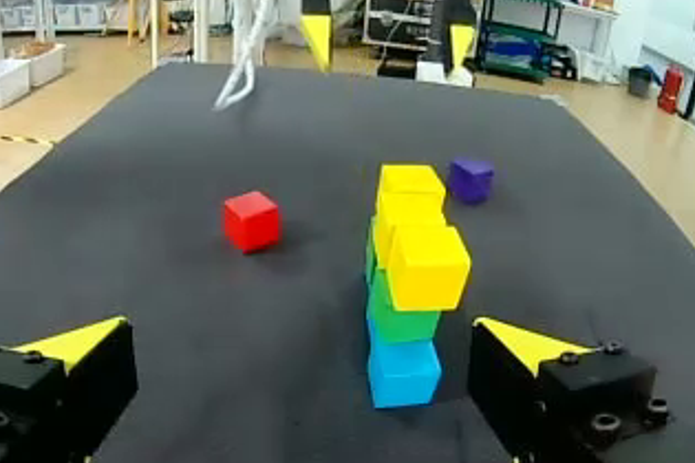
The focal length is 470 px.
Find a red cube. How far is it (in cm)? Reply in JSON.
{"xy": [248, 217], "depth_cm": 32.1}
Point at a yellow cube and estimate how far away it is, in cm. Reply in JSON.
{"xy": [429, 261], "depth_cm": 19.6}
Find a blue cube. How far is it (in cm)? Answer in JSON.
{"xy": [404, 371], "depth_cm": 21.0}
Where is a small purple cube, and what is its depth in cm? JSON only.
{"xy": [468, 179], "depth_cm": 40.7}
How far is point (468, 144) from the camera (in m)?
0.53
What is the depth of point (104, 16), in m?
4.20
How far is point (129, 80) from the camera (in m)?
2.98
